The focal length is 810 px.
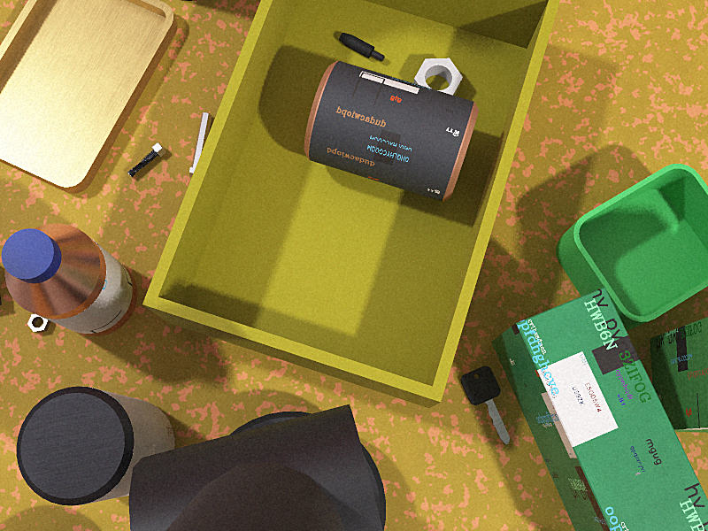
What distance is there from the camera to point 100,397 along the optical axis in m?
0.46

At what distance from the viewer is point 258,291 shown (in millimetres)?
596

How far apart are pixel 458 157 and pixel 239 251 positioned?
0.18 m

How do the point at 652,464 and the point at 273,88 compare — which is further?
the point at 273,88

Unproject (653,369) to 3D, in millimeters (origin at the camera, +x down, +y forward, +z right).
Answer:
(75, 584, 216)

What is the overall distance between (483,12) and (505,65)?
47 mm

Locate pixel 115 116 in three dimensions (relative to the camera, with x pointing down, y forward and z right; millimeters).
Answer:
(-113, 613, -180)

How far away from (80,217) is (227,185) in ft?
0.37

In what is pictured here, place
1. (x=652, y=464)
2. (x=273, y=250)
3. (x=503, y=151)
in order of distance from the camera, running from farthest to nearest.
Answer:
(x=273, y=250) > (x=503, y=151) > (x=652, y=464)

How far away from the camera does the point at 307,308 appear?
594mm

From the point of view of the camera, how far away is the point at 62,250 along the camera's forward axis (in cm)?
48.6

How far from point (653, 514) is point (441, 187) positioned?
0.810 ft

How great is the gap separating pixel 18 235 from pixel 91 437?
12.4 cm

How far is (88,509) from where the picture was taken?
0.56 m

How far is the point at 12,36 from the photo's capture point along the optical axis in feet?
2.06

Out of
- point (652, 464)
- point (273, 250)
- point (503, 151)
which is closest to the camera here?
point (652, 464)

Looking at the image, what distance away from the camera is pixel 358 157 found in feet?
1.84

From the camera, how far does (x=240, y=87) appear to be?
1.829 feet

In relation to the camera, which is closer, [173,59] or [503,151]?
[503,151]

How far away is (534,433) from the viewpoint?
568mm

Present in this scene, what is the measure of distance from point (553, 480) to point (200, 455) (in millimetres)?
294

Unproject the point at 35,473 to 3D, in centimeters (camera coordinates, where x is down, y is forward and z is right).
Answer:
(11.6, 45.1, -17.7)

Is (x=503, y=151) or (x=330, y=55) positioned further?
(x=330, y=55)
